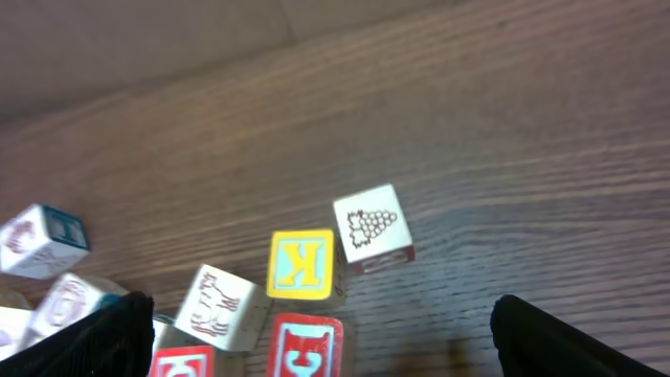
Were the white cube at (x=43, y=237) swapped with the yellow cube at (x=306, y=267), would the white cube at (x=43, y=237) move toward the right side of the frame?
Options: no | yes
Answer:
yes
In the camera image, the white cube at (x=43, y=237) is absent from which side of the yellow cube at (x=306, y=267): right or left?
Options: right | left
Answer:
right
